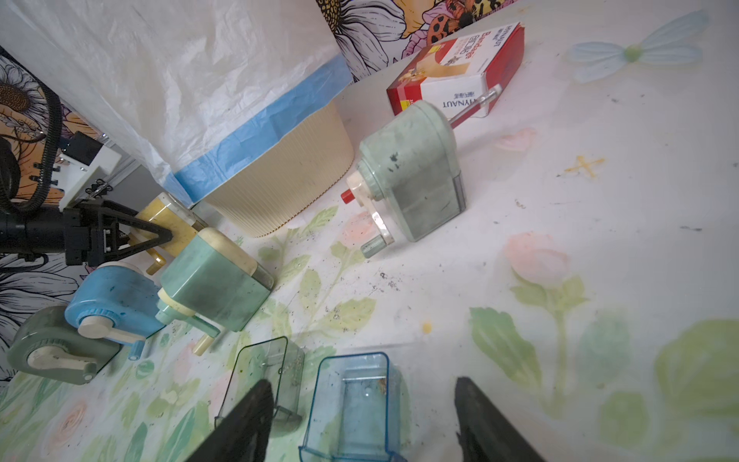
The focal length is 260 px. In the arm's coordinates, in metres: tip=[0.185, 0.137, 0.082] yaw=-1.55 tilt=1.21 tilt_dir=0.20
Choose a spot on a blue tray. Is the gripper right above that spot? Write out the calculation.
Blue tray: pixel (356, 403)
Spot straight below the gripper: (422, 422)
Gap right in the picture ≈ -0.043 m
Gap up in the picture ≈ 0.012 m
Picture right, in the arm's axes = (cos(yaw), sin(yaw)) = (cos(-1.55), sin(-1.55)) = (0.021, -1.000)
Picture up, in the arm's axes = (-sin(yaw), cos(yaw)) = (1.000, 0.021)
Move = gap right × picture right + gap up × picture up = -0.043 × (0.021, -1.000) + 0.012 × (1.000, 0.021) = (0.011, 0.043) m
New position = tip + move = (0.185, 0.137) + (0.011, 0.043) = (0.196, 0.180) m
Distance to move = √(0.011² + 0.043²) = 0.044 m
Lined up (within 0.02 m)? 0.044 ≥ 0.02, so no
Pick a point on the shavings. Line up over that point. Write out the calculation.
Shavings: pixel (387, 275)
Spot straight below the gripper: (422, 422)
Gap right in the picture ≈ -0.017 m
Gap up in the picture ≈ 0.099 m
Picture right, in the arm's axes = (cos(yaw), sin(yaw)) = (cos(-1.55), sin(-1.55)) = (0.021, -1.000)
Picture up, in the arm's axes = (-sin(yaw), cos(yaw)) = (1.000, 0.021)
Move = gap right × picture right + gap up × picture up = -0.017 × (0.021, -1.000) + 0.099 × (1.000, 0.021) = (0.099, 0.019) m
New position = tip + move = (0.185, 0.137) + (0.099, 0.019) = (0.284, 0.156) m
Distance to move = √(0.099² + 0.019²) = 0.101 m
Lined up already (within 0.02 m)? 0.101 ≥ 0.02, so no
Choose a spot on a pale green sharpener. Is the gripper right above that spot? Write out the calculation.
Pale green sharpener: pixel (411, 180)
Spot straight below the gripper: (422, 422)
Gap right in the picture ≈ 0.026 m (measured in the arm's xy plane; from this camera angle, the point appears left of the landing spot)
Gap up in the picture ≈ 0.128 m
Picture right, in the arm's axes = (cos(yaw), sin(yaw)) = (cos(-1.55), sin(-1.55)) = (0.021, -1.000)
Picture up, in the arm's axes = (-sin(yaw), cos(yaw)) = (1.000, 0.021)
Move = gap right × picture right + gap up × picture up = 0.026 × (0.021, -1.000) + 0.128 × (1.000, 0.021) = (0.129, -0.023) m
New position = tip + move = (0.185, 0.137) + (0.129, -0.023) = (0.314, 0.114) m
Distance to move = √(0.129² + (-0.023)²) = 0.131 m
Lined up (within 0.02 m)? 0.131 ≥ 0.02, so no
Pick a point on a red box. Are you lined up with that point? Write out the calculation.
Red box: pixel (459, 69)
Spot straight below the gripper: (422, 422)
Gap right in the picture ≈ 0.094 m
Gap up in the picture ≈ 0.304 m
Picture right, in the arm's axes = (cos(yaw), sin(yaw)) = (cos(-1.55), sin(-1.55)) = (0.021, -1.000)
Picture up, in the arm's axes = (-sin(yaw), cos(yaw)) = (1.000, 0.021)
Move = gap right × picture right + gap up × picture up = 0.094 × (0.021, -1.000) + 0.304 × (1.000, 0.021) = (0.306, -0.088) m
New position = tip + move = (0.185, 0.137) + (0.306, -0.088) = (0.491, 0.049) m
Distance to move = √(0.306² + (-0.088)²) = 0.318 m
Lined up (within 0.02 m)? 0.318 ≥ 0.02, so no
